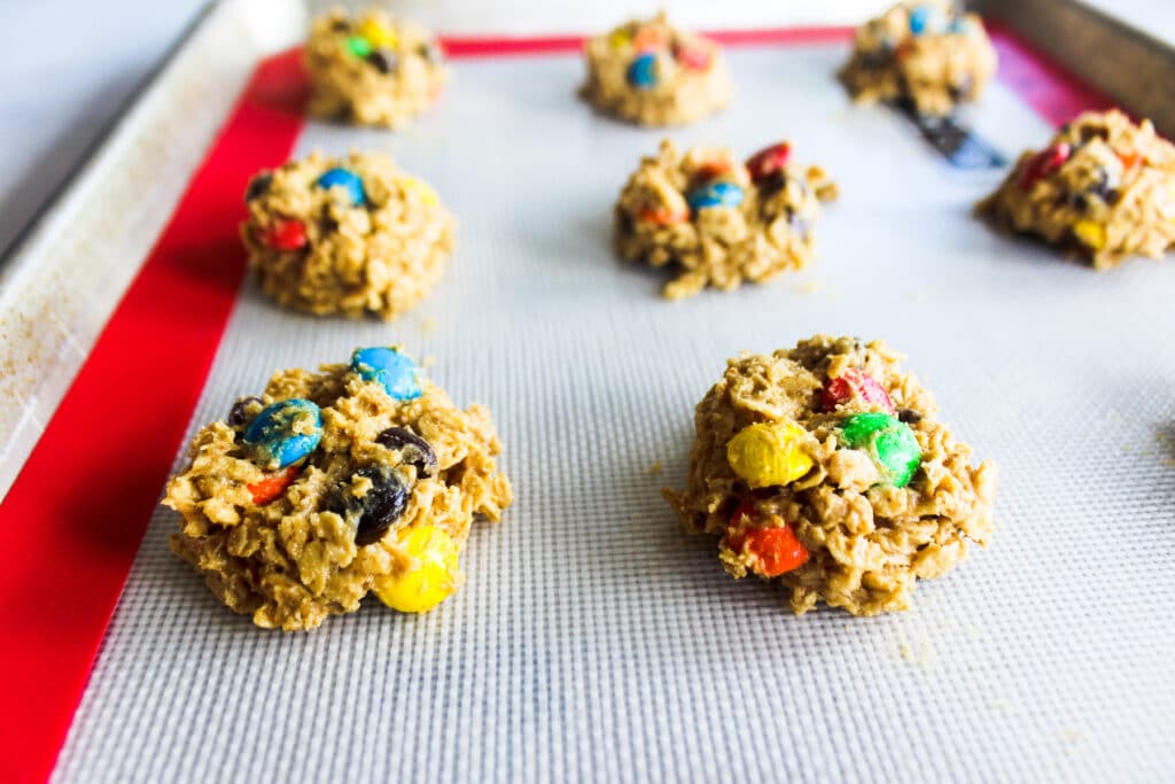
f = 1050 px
### Is the chocolate chip at (372,503) more than 0.8 inches in width?
nope

### How wide should I open the fingers to get around the cookie dough ball at (337,493)? Round it.
2 inches

### Depth of the red m&m candy at (764,543) from the viewer? Round it.
6 inches

### 1 inch wide hole, the yellow m&m candy at (769,453) pass or not
yep

### Please determine how far apart the chocolate chip at (372,503) and the green m&m candy at (884,444) are. Round it.
3 inches

